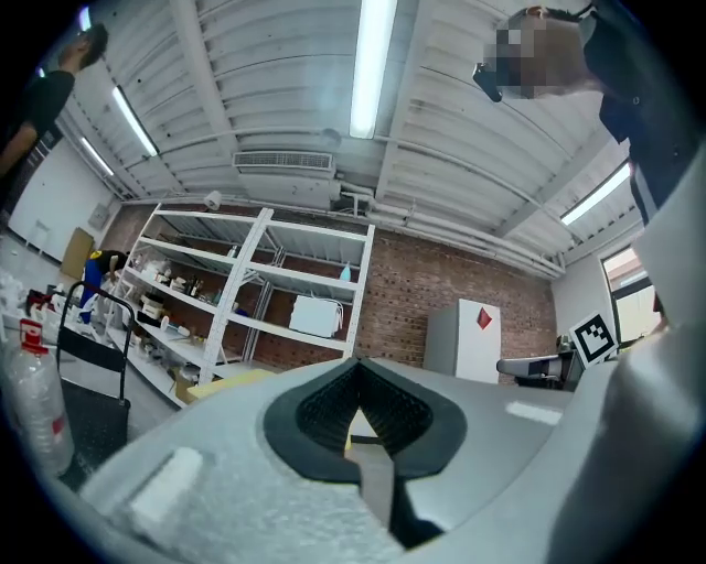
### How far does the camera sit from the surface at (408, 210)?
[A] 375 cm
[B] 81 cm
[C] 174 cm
C

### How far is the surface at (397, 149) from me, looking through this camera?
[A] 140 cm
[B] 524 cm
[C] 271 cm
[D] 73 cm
A

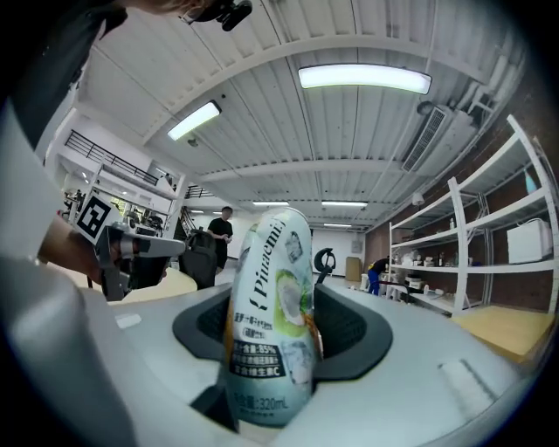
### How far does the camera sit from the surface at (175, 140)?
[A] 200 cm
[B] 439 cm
A

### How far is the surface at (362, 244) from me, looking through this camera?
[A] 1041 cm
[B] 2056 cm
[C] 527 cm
C

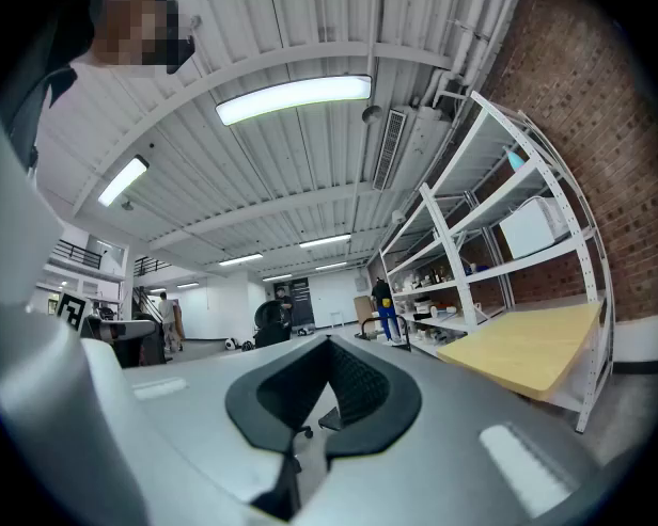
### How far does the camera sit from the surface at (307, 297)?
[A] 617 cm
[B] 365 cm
A

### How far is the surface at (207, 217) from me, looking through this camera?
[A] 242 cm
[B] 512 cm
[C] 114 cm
A

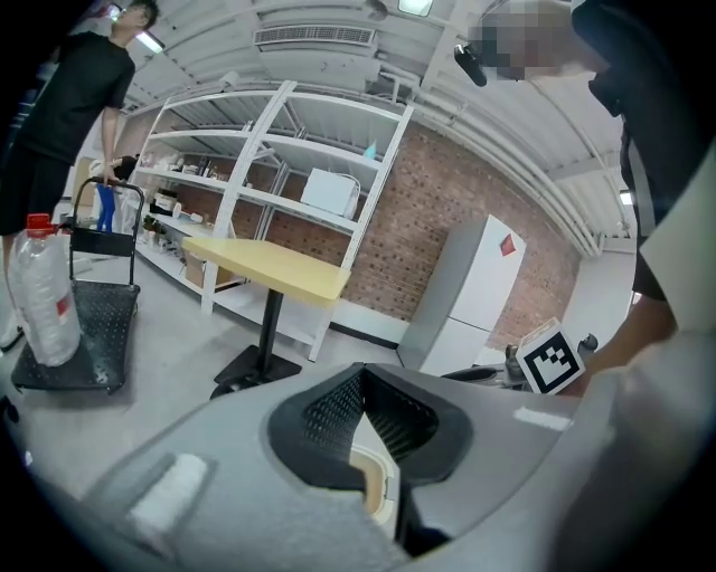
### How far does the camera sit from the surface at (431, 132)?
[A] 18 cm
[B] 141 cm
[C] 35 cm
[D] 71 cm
B

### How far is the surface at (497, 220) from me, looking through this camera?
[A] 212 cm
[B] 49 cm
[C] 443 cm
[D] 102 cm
D

